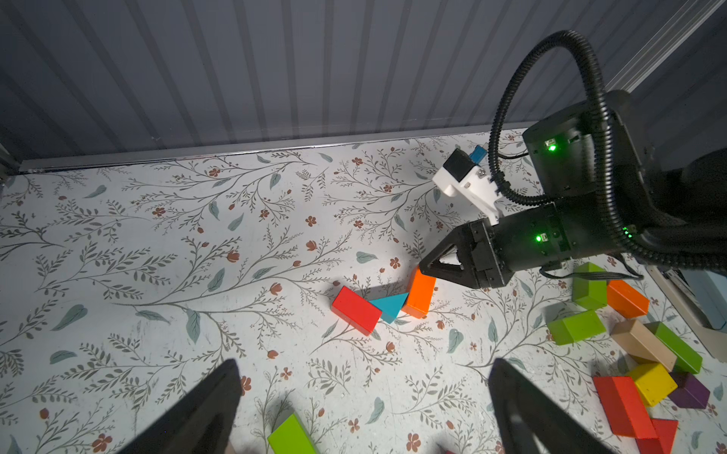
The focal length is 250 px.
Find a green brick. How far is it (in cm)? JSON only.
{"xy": [579, 327], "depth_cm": 34.8}
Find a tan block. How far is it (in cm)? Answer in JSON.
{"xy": [632, 335], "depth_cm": 35.7}
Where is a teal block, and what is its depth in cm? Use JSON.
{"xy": [390, 305], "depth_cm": 32.3}
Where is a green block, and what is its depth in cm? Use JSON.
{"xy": [662, 333], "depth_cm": 36.3}
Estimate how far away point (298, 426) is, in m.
0.251
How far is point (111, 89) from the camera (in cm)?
34.7
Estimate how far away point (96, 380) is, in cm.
26.4
